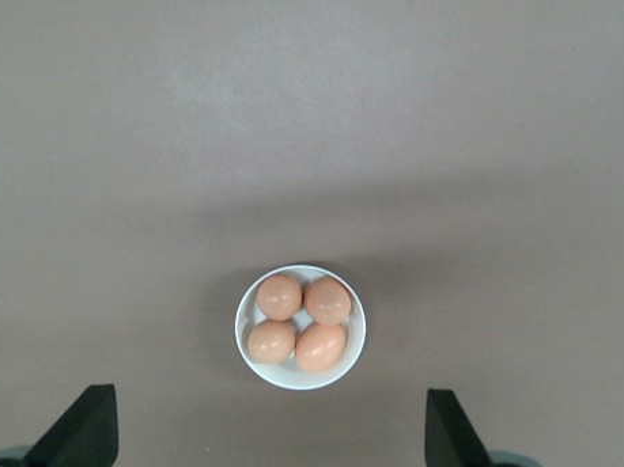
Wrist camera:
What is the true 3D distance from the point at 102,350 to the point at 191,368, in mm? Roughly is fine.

91 mm

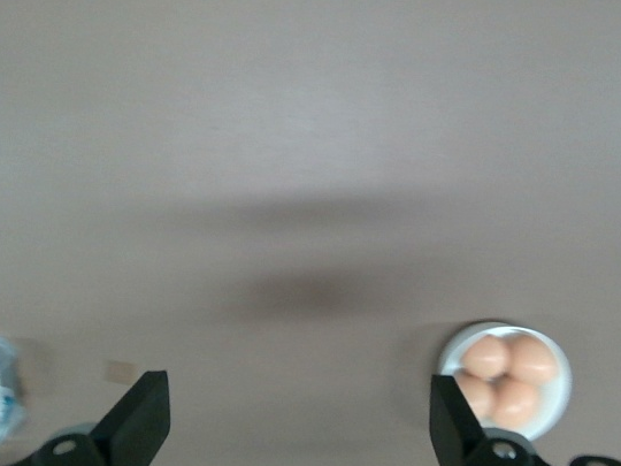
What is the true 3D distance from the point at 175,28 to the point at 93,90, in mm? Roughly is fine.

95 mm

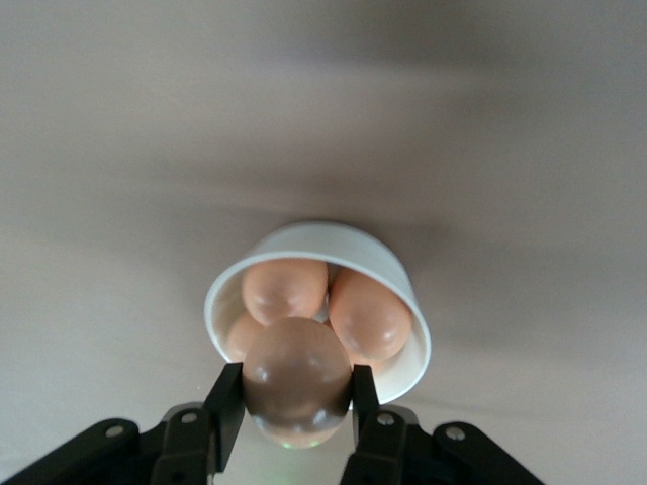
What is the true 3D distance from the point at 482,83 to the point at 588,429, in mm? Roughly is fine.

263 mm

